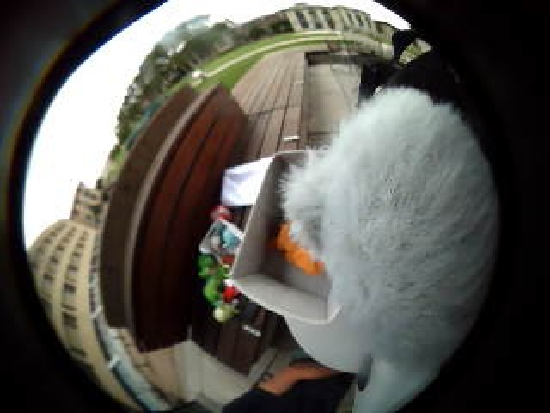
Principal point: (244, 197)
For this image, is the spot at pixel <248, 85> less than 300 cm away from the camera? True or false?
True
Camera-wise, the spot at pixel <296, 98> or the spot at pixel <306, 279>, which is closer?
spot at pixel <306, 279>
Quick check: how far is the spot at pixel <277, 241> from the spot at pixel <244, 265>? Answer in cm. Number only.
12.2
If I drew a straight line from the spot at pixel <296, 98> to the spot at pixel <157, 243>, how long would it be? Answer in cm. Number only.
182.8
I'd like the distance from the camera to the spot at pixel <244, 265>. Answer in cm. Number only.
34.0
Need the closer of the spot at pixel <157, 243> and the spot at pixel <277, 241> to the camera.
spot at pixel <277, 241>
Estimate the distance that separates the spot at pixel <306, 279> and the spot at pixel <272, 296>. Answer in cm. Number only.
13.5
